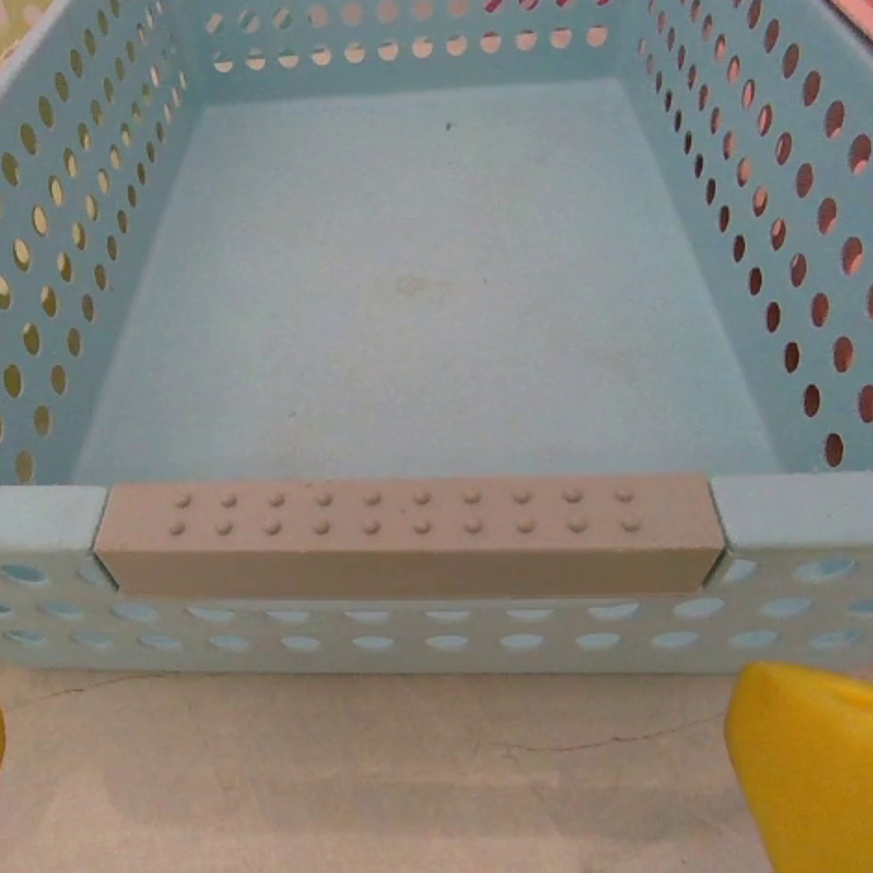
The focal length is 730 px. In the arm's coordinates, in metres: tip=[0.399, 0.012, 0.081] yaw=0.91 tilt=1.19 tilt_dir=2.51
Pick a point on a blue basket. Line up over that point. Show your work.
Blue basket: at (251, 232)
Going straight down, the gripper lands at: (390, 836)
Offset right in the image ≈ -0.044 m
Offset up in the image ≈ 0.201 m
Image right, in the arm's axes = (cos(yaw), sin(yaw)) = (cos(0.91), sin(0.91)) = (0.614, 0.790)
Image up, in the arm's axes = (-sin(yaw), cos(yaw)) = (-0.790, 0.614)
Move = offset right × image right + offset up × image up = -0.044 × (0.614, 0.790) + 0.201 × (-0.790, 0.614) = (-0.186, 0.089) m
Target = tip + move = (0.399, 0.012) + (-0.186, 0.089) = (0.213, 0.101) m
Distance to move = √((-0.186)² + 0.089²) = 0.206 m
Lined up before moving (within 0.02 m)? 0.206 ≥ 0.02, so no
